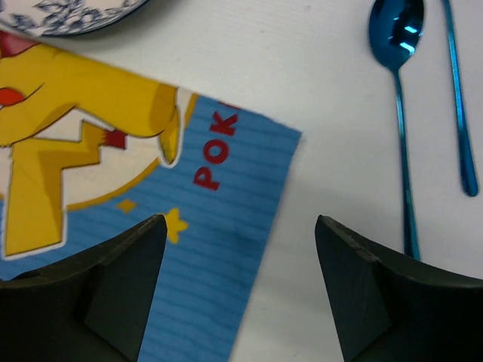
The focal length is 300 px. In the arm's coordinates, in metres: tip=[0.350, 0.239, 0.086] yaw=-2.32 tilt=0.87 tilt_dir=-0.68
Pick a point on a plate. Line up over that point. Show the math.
Plate: pixel (39, 18)
Going straight down, the gripper lands at: (249, 208)
Error right in the picture ≈ -0.174 m
Error up in the picture ≈ 0.159 m
Picture right, in the arm's axes = (cos(yaw), sin(yaw)) = (cos(-2.32), sin(-2.32)) = (-0.681, -0.732)
Picture up, in the arm's axes = (-sin(yaw), cos(yaw)) = (0.732, -0.681)
Move = error right × picture right + error up × picture up = -0.174 × (-0.681, -0.732) + 0.159 × (0.732, -0.681) = (0.235, 0.019) m
Goal = tip + move = (0.350, 0.239) + (0.235, 0.019) = (0.585, 0.258) m
Distance to move = √(0.235² + 0.019²) = 0.236 m
Lined up already (within 0.02 m)? 0.236 ≥ 0.02, so no
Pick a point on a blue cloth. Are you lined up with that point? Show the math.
Blue cloth: pixel (208, 269)
Going straight down, the gripper lands at: (249, 208)
Error right in the picture ≈ -0.032 m
Error up in the picture ≈ -0.048 m
Picture right, in the arm's axes = (cos(yaw), sin(yaw)) = (cos(-2.32), sin(-2.32)) = (-0.681, -0.732)
Picture up, in the arm's axes = (-sin(yaw), cos(yaw)) = (0.732, -0.681)
Move = error right × picture right + error up × picture up = -0.032 × (-0.681, -0.732) + (-0.048) × (0.732, -0.681) = (-0.013, 0.056) m
Goal = tip + move = (0.350, 0.239) + (-0.013, 0.056) = (0.337, 0.295) m
Distance to move = √((-0.013)² + 0.056²) = 0.057 m
Lined up (within 0.02 m)? 0.057 ≥ 0.02, so no
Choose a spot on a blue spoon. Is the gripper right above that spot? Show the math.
Blue spoon: pixel (396, 20)
Going straight down, the gripper lands at: (249, 208)
Error right in the picture ≈ 0.110 m
Error up in the picture ≈ 0.138 m
Picture right, in the arm's axes = (cos(yaw), sin(yaw)) = (cos(-2.32), sin(-2.32)) = (-0.681, -0.732)
Picture up, in the arm's axes = (-sin(yaw), cos(yaw)) = (0.732, -0.681)
Move = error right × picture right + error up × picture up = 0.110 × (-0.681, -0.732) + 0.138 × (0.732, -0.681) = (0.026, -0.174) m
Goal = tip + move = (0.350, 0.239) + (0.026, -0.174) = (0.376, 0.065) m
Distance to move = √(0.026² + (-0.174)²) = 0.176 m
Lined up (within 0.02 m)? 0.176 ≥ 0.02, so no
